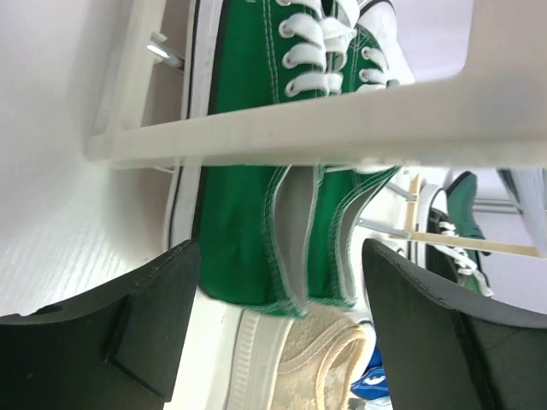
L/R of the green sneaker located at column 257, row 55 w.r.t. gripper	Left
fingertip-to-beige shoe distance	0.128 metres
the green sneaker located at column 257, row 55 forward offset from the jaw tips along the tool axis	0.071 metres
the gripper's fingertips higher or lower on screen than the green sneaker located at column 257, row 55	Lower
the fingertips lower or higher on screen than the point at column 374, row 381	Higher
